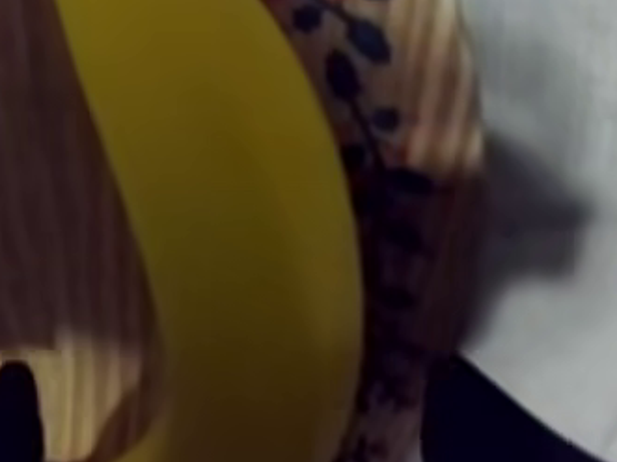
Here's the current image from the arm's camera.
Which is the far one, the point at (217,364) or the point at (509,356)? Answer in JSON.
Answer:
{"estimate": "point at (509,356)"}
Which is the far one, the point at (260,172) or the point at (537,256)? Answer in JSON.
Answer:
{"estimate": "point at (537,256)"}
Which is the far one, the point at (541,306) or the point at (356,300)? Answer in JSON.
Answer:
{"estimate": "point at (541,306)"}
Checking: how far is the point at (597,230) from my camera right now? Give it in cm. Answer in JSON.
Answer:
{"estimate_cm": 15.0}
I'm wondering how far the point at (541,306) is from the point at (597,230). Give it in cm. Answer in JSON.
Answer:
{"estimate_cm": 2.2}
